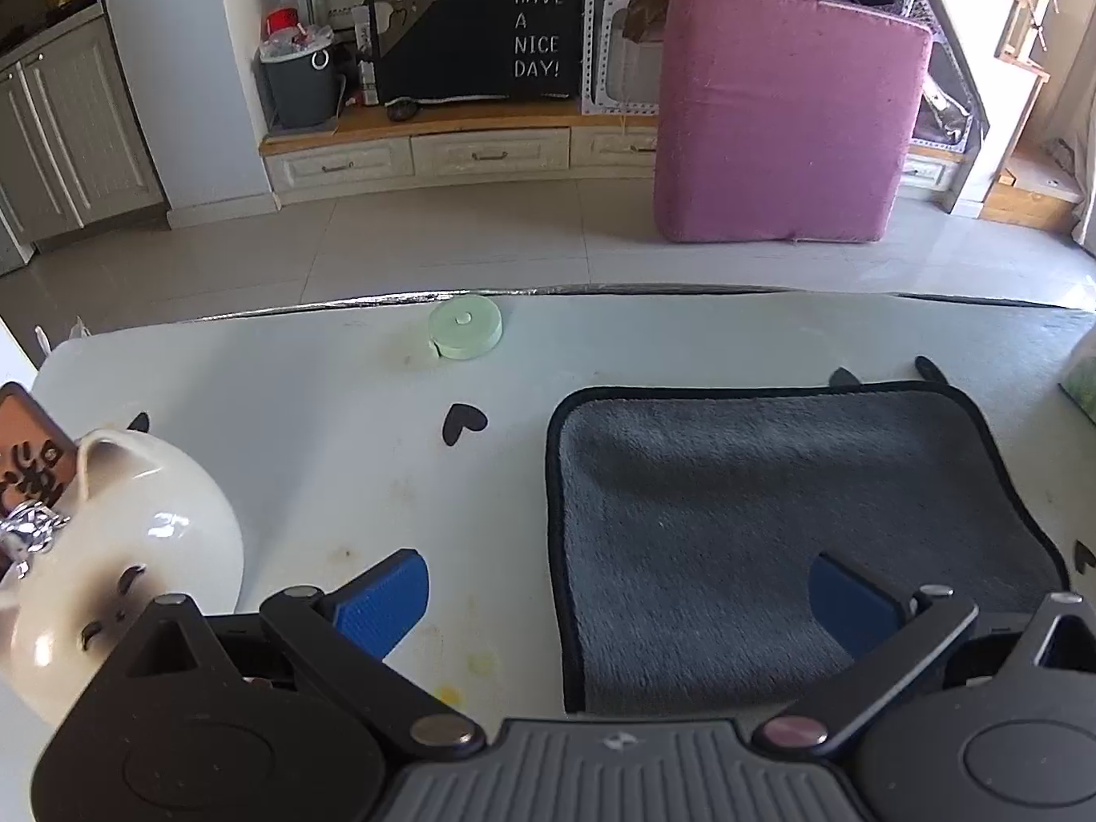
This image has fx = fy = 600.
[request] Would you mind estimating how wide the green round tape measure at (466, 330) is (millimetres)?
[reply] 51 mm
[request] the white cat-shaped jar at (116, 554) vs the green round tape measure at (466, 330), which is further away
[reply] the green round tape measure
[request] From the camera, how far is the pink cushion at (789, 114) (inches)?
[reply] 54.7 in
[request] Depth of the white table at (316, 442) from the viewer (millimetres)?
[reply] 339 mm
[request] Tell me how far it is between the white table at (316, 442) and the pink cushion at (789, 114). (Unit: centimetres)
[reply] 147.7 cm
